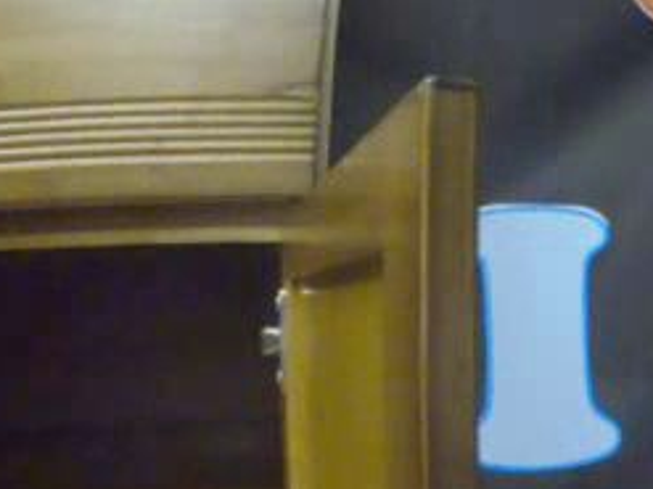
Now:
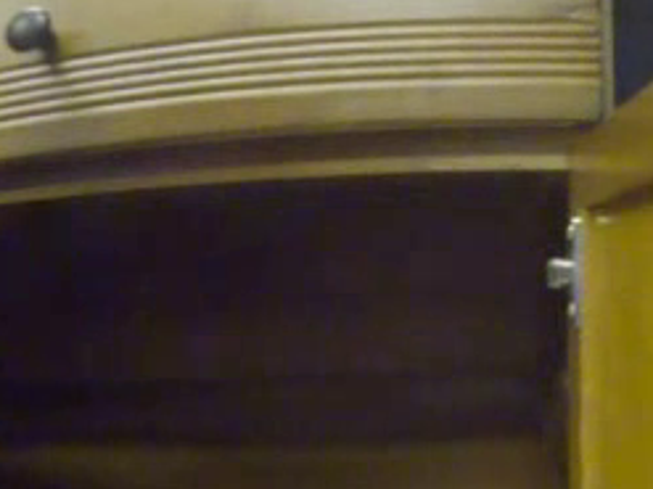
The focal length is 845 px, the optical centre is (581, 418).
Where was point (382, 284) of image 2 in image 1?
[128, 339]
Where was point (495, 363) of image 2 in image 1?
[236, 416]
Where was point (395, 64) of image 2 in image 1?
[122, 141]
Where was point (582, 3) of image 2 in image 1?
[302, 81]
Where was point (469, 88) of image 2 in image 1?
[187, 165]
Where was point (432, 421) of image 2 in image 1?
[177, 474]
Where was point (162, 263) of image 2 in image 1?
out of view
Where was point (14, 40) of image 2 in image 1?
out of view
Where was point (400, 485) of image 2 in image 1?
out of view
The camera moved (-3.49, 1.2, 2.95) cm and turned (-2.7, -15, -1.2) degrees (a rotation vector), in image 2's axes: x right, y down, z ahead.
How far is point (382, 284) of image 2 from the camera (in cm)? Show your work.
Same point in image 1: (128, 339)
Lens distortion: too large to triangulate
Estimated depth ~ 65.6 cm
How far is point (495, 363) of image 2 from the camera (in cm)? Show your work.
Same point in image 1: (236, 416)
Lens distortion: too large to triangulate
Estimated depth ~ 68.9 cm
